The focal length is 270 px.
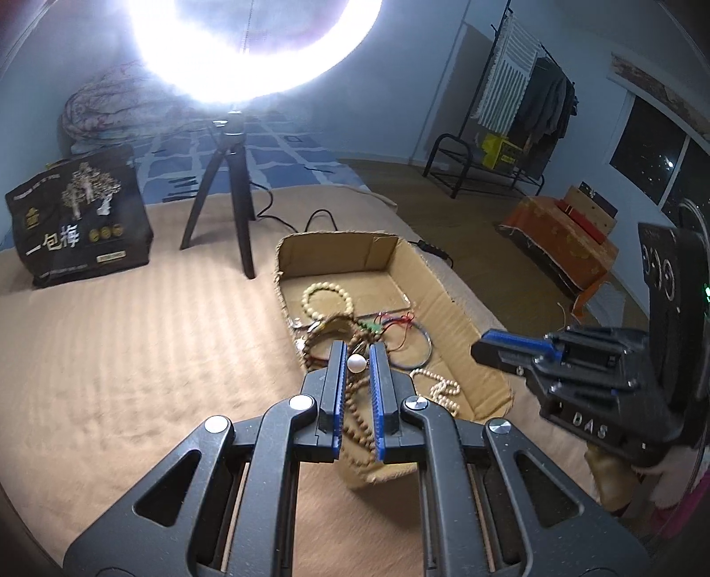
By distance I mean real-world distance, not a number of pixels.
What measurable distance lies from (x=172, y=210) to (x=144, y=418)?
34.8 centimetres

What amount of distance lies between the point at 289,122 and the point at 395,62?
3.180 ft

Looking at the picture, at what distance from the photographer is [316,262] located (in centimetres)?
33.9

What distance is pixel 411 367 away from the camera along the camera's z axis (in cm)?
27.9

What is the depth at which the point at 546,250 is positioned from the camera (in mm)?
1285

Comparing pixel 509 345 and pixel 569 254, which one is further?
pixel 569 254

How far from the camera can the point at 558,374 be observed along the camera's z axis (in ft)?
0.350

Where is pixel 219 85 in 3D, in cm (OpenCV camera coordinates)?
(-14.1, -20.2, 20.4)

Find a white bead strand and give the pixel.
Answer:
(439,386)

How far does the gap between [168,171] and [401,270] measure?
0.591 meters

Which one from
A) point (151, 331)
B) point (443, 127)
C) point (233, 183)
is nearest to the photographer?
point (151, 331)

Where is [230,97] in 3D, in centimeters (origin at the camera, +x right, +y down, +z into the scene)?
(-13.2, -19.3, 21.9)

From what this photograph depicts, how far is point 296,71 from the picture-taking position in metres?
0.223

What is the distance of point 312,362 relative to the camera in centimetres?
25.0

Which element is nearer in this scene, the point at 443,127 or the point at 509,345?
the point at 509,345

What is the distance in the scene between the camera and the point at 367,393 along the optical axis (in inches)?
9.66

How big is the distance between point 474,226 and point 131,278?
1.586 meters

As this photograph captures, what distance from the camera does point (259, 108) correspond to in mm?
1205
